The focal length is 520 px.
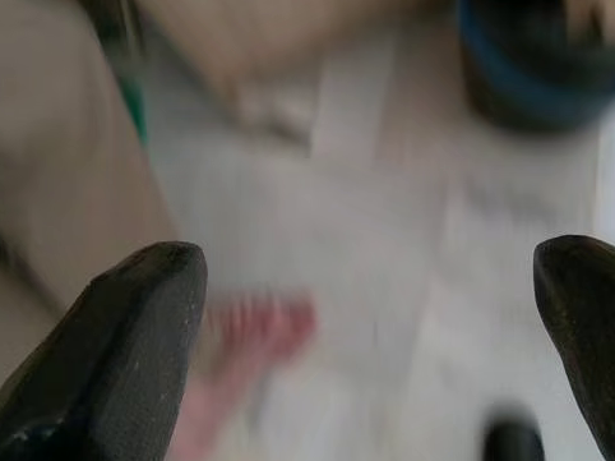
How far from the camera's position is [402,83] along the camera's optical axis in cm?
83.6

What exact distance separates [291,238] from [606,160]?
0.469 metres

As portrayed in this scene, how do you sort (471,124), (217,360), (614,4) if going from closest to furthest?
(614,4) < (217,360) < (471,124)

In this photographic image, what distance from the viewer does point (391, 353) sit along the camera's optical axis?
68.5 centimetres

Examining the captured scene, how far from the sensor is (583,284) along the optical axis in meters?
0.082

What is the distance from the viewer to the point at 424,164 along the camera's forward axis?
78.7 cm

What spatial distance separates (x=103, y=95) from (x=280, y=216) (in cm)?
44.4

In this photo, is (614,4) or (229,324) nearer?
(614,4)

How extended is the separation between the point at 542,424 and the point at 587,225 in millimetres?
268

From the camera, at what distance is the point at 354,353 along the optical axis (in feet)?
2.285

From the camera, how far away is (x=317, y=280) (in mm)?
755

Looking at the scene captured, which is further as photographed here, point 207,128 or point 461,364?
point 207,128

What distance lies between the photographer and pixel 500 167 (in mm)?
753

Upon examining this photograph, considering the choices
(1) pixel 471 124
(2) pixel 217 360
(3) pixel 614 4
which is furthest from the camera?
(1) pixel 471 124

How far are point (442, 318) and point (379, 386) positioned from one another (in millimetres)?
121

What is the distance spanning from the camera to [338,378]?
0.689m

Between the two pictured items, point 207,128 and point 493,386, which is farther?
point 207,128

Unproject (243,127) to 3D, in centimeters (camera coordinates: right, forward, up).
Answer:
(-10.6, 87.3, 17.4)

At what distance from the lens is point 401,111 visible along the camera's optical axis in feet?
2.701

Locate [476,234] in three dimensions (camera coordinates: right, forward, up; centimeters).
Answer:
(23.8, 71.9, -0.5)

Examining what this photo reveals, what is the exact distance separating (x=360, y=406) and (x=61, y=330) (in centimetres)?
64.7

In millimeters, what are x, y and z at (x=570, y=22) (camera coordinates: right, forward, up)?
(267, 504, 211)

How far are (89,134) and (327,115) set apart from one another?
20.39 inches
